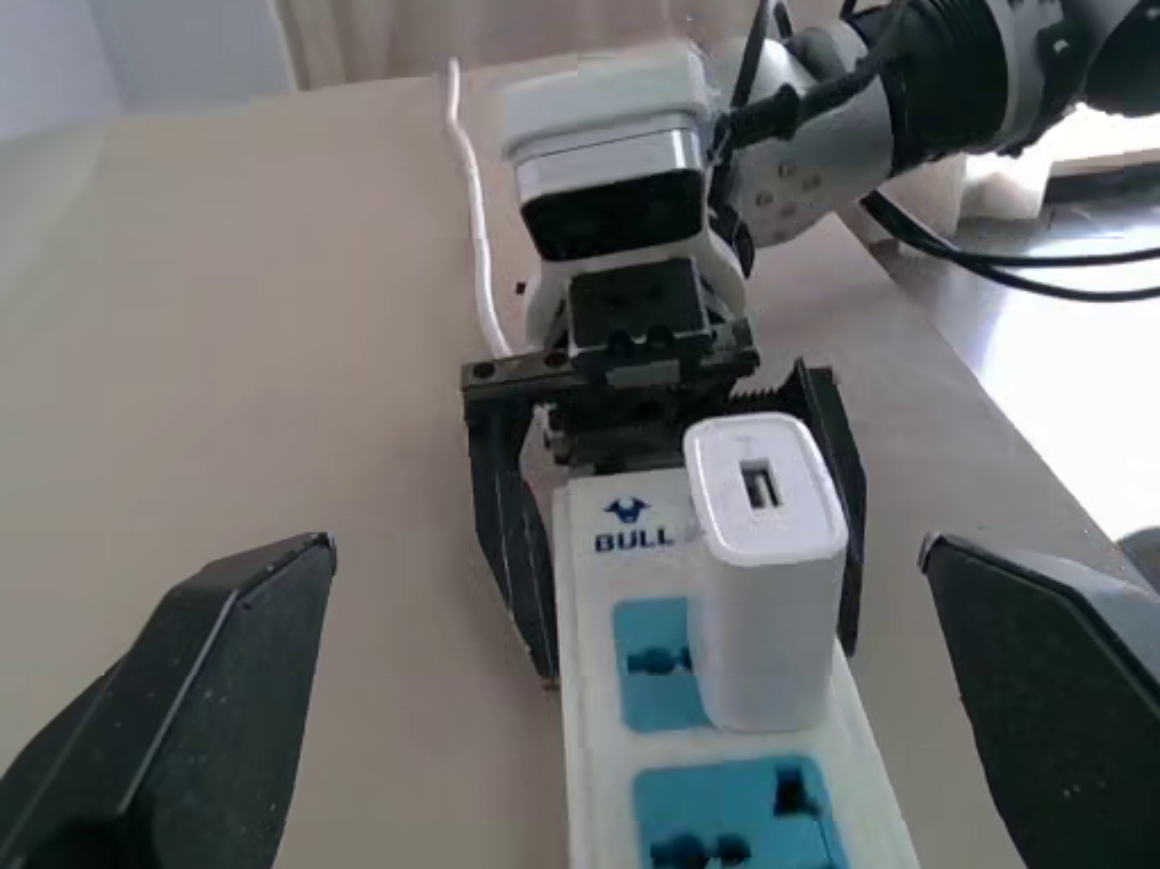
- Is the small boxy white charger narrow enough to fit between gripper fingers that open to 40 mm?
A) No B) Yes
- B) Yes
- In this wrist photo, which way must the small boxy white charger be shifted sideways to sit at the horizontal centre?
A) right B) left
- B) left
